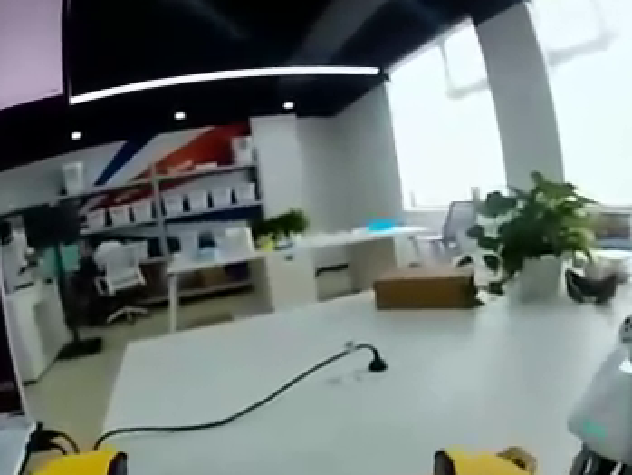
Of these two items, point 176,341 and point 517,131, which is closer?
point 176,341

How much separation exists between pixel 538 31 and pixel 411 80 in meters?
2.098

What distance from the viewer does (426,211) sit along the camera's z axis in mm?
4531

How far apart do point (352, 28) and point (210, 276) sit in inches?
153.57

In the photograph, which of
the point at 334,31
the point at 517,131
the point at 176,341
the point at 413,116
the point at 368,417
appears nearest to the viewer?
the point at 368,417

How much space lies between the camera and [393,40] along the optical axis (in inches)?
158.11

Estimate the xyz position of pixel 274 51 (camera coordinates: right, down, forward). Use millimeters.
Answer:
(-451, -2183, 4096)

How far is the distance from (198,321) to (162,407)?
367.7 centimetres

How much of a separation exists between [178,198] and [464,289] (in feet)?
17.454

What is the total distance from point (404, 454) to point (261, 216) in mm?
5609

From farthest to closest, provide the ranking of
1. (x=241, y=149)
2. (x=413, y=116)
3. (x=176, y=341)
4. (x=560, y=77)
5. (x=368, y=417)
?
1. (x=241, y=149)
2. (x=413, y=116)
3. (x=560, y=77)
4. (x=176, y=341)
5. (x=368, y=417)

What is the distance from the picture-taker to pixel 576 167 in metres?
2.429

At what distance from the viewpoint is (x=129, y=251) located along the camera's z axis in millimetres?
4869

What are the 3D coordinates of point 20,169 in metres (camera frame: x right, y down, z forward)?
(-5.035, -1.338, 5.109)

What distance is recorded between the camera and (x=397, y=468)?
41.7cm

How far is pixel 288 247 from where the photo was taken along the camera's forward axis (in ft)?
11.085

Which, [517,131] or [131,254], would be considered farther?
[131,254]

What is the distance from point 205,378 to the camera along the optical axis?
0.781 m

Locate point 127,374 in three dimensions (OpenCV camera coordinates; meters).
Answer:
(-0.469, 0.334, 0.827)

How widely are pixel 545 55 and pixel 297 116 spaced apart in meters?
4.438

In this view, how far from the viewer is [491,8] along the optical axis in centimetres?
278.6

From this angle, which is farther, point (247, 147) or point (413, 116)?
point (247, 147)

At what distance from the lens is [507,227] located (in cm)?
106.3
